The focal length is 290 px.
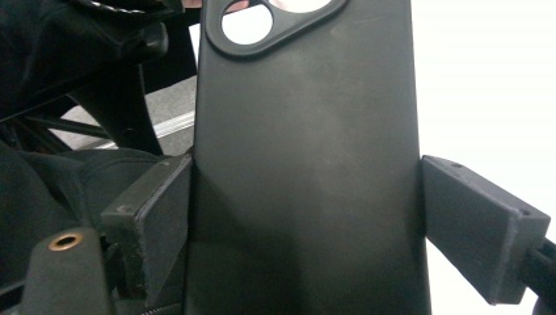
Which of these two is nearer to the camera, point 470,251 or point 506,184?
point 470,251

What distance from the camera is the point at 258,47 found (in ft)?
0.278

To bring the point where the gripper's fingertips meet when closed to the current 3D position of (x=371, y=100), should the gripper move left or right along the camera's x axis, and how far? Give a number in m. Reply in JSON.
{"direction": "right", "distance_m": 0.019}

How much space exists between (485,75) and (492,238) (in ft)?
0.964

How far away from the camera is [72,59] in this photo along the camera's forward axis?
30.3 centimetres

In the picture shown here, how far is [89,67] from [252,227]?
34.1 cm

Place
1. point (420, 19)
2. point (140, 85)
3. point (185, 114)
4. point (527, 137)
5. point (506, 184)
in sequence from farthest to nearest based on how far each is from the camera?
point (185, 114)
point (140, 85)
point (420, 19)
point (527, 137)
point (506, 184)

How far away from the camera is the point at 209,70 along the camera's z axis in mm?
87

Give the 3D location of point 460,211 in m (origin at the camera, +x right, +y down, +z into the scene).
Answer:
(0.046, 0.014, 0.071)

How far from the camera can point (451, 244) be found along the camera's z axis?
7.4cm

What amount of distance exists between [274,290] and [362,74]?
0.221 ft

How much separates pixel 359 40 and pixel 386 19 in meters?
0.011

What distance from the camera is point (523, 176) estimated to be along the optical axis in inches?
8.47

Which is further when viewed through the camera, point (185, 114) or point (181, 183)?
point (185, 114)

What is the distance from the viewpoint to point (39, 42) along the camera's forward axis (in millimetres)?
274

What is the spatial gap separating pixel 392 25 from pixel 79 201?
10.48 inches

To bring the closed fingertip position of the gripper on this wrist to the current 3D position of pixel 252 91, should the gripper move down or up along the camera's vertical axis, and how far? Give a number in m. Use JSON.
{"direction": "up", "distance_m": 0.026}

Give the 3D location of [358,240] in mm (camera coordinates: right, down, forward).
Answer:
(22, 23, 78)

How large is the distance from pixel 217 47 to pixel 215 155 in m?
0.033

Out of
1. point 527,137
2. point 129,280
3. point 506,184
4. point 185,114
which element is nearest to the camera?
point 129,280

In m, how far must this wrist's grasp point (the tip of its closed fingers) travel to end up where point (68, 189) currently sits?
0.243

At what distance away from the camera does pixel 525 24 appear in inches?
12.59

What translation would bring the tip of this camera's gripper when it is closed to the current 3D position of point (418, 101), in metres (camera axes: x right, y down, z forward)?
(0.132, -0.062, 0.170)

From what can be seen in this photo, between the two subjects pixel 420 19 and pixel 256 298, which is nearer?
pixel 256 298

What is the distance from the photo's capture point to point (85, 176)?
244mm

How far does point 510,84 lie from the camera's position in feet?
0.893

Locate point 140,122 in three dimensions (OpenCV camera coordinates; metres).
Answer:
(-0.221, -0.056, 0.461)
